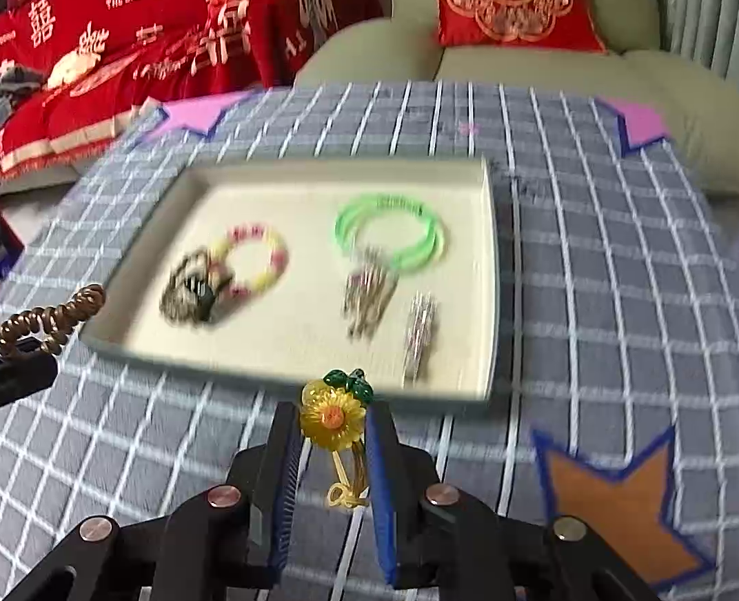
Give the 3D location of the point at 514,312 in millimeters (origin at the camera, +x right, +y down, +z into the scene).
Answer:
(98, 8, 276)

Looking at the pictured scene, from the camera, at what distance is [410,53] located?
73.6 centimetres

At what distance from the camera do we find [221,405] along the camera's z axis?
257 millimetres

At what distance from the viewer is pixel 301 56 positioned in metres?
0.817

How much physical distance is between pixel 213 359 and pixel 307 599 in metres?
0.169

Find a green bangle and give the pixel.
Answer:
(389, 232)

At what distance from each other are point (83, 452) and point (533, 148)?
0.478 metres

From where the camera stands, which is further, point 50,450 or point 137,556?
point 50,450

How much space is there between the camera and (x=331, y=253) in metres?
0.321

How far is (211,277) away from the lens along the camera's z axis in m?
0.305

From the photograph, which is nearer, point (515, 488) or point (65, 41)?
point (515, 488)

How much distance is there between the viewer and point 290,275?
12.30 inches

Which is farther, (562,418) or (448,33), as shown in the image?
(448,33)

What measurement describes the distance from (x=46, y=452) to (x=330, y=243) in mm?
284

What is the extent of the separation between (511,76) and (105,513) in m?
0.883

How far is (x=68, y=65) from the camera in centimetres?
121.6

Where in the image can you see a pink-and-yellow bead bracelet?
(254, 259)

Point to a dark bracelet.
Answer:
(189,294)

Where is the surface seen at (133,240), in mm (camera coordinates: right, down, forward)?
(-201, -53, 321)

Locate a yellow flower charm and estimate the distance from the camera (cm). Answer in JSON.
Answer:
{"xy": [333, 415], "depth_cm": 11.8}

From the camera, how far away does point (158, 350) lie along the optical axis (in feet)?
0.941
